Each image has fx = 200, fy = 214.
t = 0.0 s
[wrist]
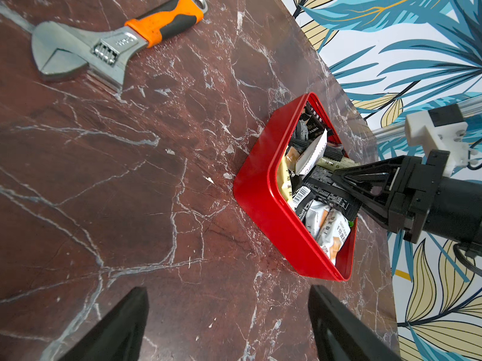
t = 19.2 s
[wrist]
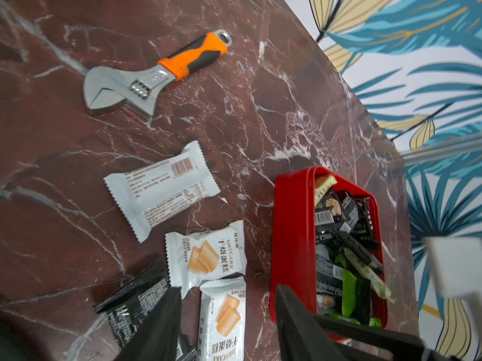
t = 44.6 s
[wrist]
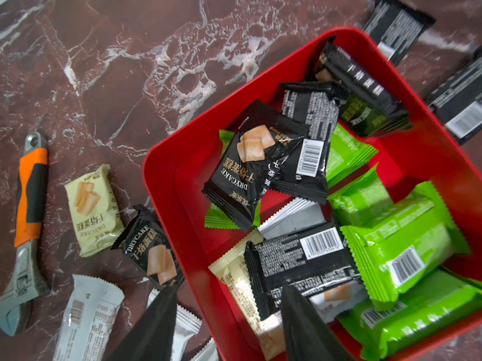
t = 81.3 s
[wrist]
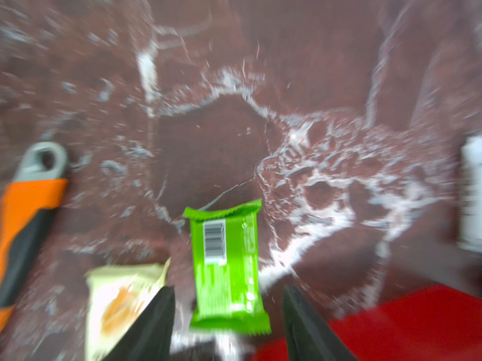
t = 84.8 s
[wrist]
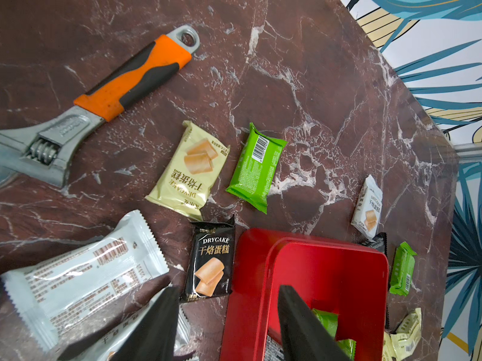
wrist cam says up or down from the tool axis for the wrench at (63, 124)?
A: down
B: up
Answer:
B
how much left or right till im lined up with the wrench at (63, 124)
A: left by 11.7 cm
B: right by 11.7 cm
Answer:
A
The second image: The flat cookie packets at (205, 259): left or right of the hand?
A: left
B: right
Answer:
A
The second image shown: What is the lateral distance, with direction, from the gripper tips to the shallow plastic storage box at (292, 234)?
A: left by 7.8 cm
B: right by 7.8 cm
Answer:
B
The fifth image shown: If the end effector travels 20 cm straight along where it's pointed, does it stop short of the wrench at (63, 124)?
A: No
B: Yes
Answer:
A
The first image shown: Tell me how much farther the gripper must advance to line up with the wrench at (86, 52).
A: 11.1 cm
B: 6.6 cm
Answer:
A
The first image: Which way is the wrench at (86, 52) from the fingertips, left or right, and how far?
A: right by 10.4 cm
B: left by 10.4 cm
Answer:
B
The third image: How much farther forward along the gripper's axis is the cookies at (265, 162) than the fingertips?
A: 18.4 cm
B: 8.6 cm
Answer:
B
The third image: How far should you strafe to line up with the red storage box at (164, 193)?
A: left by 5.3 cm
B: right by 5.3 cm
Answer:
A
